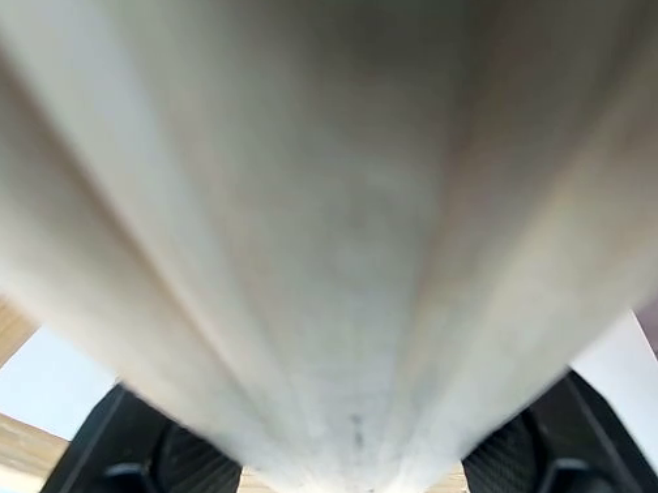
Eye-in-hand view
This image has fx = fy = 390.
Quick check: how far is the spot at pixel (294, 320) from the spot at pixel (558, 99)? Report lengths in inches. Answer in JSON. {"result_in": 1.7}
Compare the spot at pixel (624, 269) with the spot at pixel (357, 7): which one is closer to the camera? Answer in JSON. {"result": "spot at pixel (357, 7)"}
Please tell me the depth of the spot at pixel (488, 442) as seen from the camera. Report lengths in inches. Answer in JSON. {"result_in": 2.6}
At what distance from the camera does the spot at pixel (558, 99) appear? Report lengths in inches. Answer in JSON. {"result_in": 1.9}
